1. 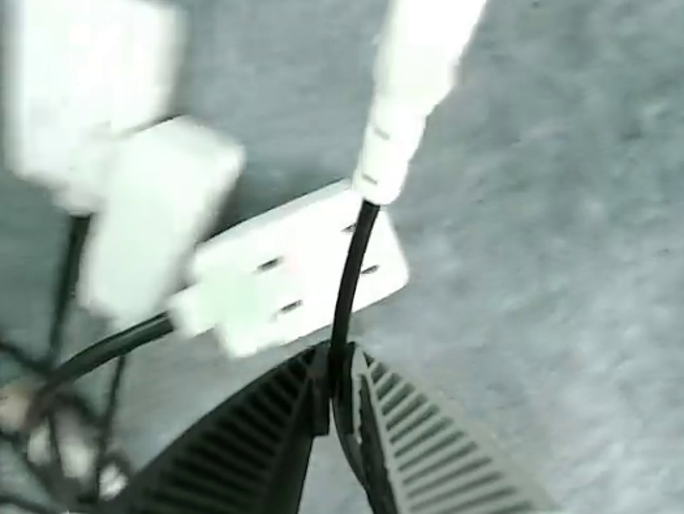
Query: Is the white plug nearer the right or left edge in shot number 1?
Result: Left
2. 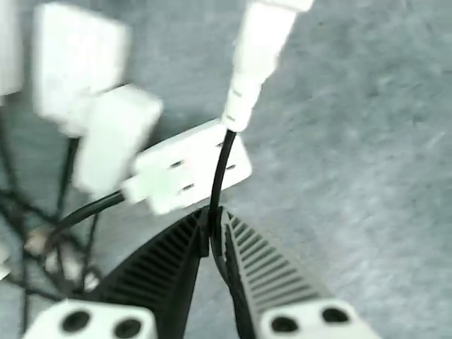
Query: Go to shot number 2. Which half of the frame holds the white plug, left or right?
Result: Left
